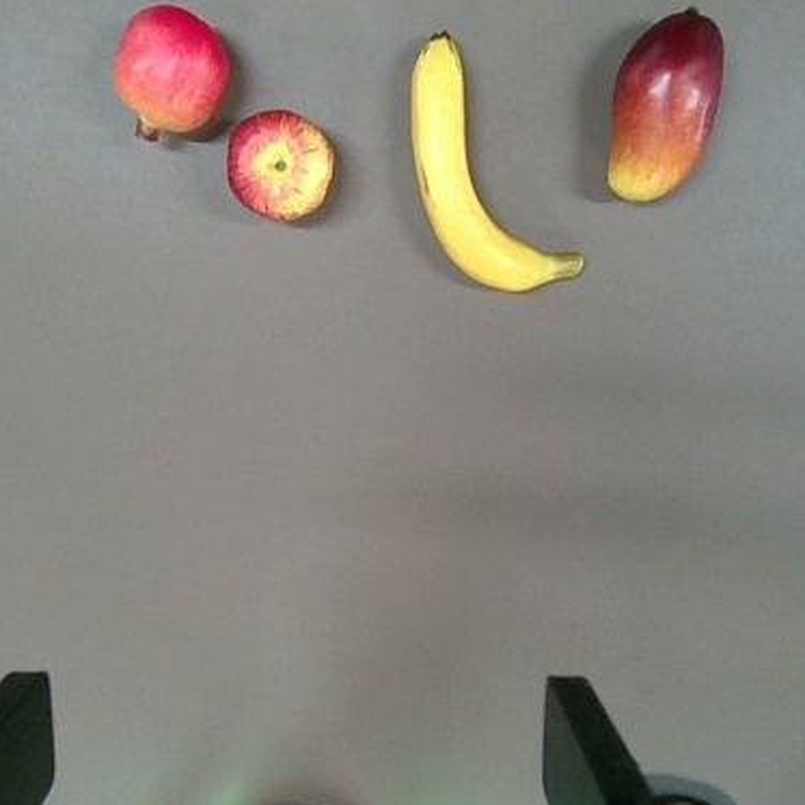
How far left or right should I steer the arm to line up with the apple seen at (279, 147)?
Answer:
left: 37 mm
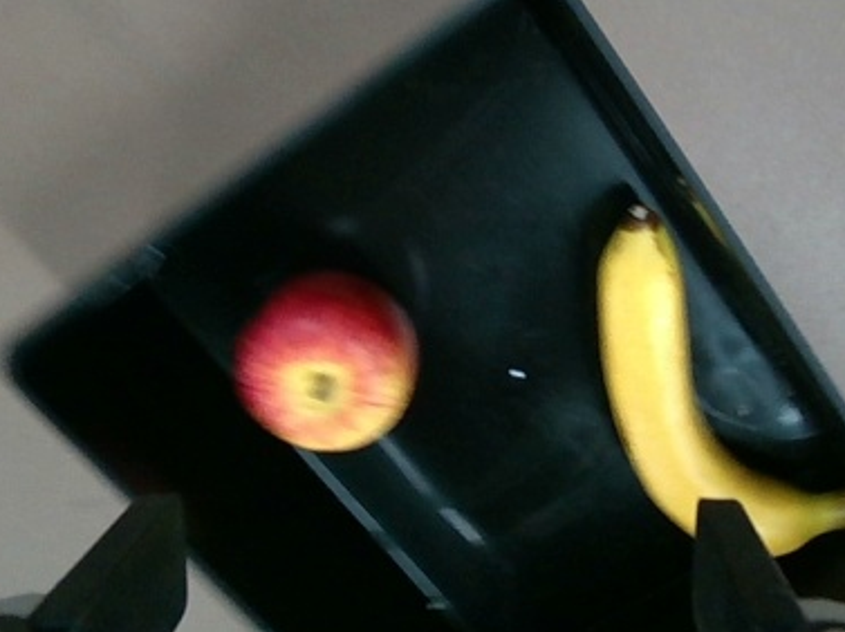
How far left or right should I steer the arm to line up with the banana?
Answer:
right: 93 mm
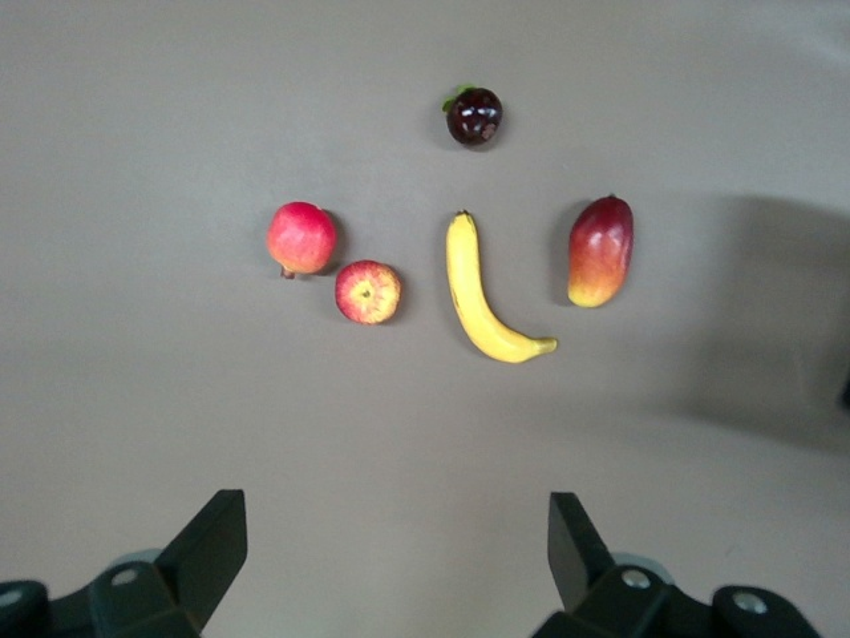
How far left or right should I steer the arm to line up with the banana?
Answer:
right: 90 mm
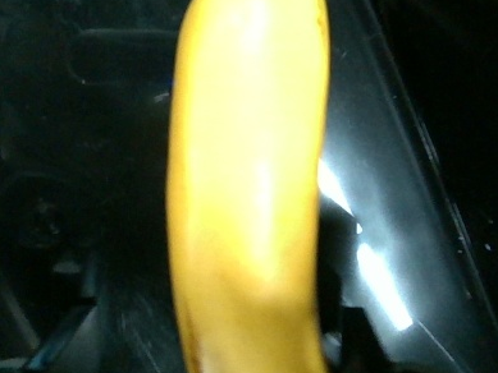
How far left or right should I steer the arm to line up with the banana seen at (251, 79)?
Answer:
right: 11 mm
